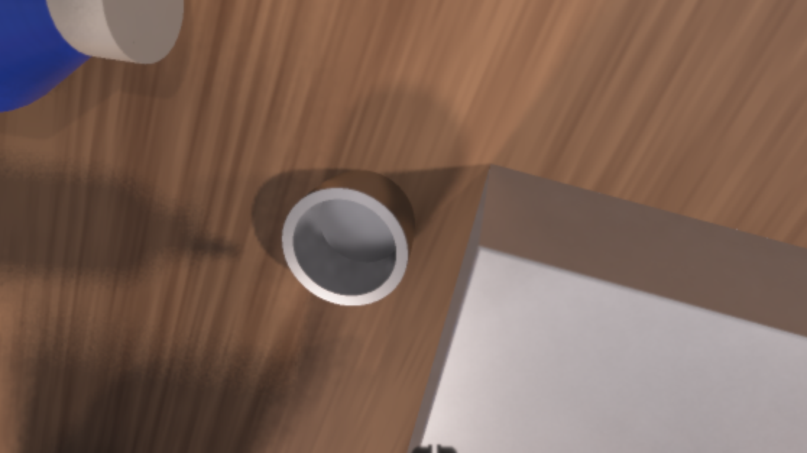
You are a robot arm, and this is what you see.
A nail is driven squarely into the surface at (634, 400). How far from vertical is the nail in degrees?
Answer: 0 degrees
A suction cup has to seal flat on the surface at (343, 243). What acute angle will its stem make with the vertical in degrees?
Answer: 1 degree
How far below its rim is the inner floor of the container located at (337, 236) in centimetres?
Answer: 1.9cm
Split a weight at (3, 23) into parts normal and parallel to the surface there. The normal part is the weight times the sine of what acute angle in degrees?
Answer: 47 degrees
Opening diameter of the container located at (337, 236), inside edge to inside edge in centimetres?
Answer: 3.0cm
